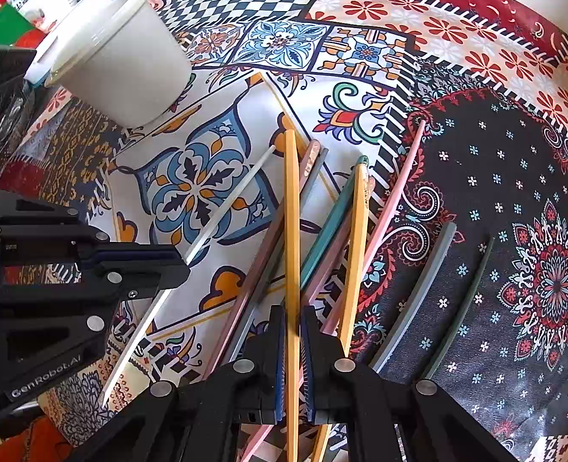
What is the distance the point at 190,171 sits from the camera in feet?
0.531

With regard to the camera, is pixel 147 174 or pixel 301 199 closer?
pixel 301 199

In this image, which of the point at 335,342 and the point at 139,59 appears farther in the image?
the point at 139,59

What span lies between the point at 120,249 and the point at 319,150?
0.120 metres

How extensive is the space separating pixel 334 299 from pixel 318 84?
5.28 inches

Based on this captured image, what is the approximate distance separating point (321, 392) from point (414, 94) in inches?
6.83

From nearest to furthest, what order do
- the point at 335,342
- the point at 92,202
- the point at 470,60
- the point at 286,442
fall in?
the point at 335,342
the point at 286,442
the point at 470,60
the point at 92,202

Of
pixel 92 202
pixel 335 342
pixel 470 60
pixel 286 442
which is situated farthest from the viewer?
pixel 92 202

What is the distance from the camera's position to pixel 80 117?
0.221 metres

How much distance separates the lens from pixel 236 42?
0.594 feet

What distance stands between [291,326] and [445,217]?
99 mm

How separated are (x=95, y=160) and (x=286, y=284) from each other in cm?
21.0

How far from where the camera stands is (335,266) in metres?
0.130

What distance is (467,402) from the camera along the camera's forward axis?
9.6 cm

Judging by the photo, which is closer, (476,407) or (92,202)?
(476,407)

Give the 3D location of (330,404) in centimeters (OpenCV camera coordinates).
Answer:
(1.3, 4.9, 6.3)

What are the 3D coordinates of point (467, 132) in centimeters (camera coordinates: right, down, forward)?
(11.4, -6.5, 12.8)

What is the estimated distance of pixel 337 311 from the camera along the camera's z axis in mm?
121

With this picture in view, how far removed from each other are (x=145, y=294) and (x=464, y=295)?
163 millimetres

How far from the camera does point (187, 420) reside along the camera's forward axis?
0.191 ft

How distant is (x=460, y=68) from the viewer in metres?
0.137

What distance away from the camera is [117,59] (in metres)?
0.115

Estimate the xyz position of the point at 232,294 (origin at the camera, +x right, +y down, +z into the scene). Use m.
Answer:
(-0.029, 0.035, 0.139)
